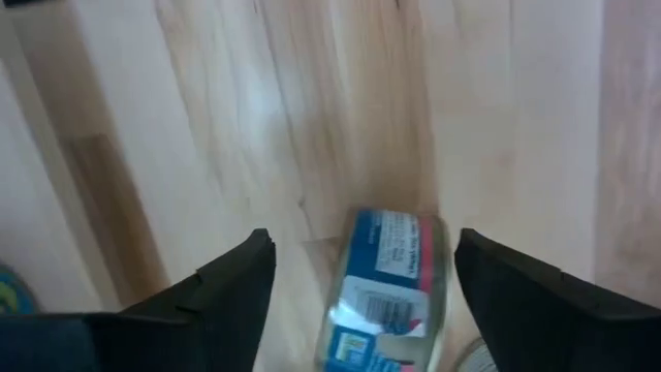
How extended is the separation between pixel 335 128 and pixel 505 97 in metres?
0.090

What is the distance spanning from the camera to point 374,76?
172 millimetres

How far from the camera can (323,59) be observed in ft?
0.559

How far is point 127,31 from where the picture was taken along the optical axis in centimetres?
17.1

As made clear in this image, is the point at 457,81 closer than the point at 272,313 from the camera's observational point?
Yes

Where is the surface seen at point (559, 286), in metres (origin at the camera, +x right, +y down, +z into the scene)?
(0.045, 0.020, 0.067)

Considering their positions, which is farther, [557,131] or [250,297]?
[557,131]

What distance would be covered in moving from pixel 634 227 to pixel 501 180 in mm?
83

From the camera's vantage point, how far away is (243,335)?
78 mm

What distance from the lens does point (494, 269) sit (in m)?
0.082

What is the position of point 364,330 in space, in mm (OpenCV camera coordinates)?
(11, 51, 120)

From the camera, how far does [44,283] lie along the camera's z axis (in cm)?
16.5

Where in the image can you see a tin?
(387, 289)

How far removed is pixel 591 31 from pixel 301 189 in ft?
0.544

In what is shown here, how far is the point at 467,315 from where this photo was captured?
21.1 cm

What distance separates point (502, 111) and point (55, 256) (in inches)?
9.30

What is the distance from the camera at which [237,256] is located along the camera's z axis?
84 mm

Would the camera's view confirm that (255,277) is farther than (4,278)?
No
